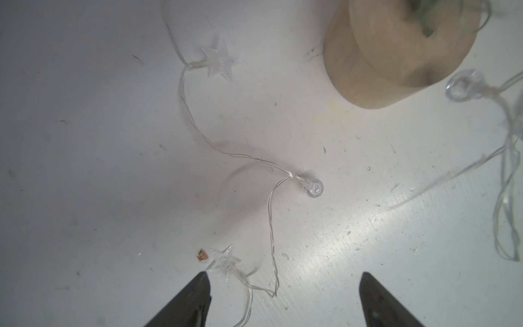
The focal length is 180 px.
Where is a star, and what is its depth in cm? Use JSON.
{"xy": [220, 59], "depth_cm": 16.7}
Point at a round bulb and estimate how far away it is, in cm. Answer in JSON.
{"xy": [465, 84], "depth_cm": 18.6}
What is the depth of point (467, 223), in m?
0.192
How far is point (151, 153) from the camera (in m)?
0.167
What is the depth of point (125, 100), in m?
0.163
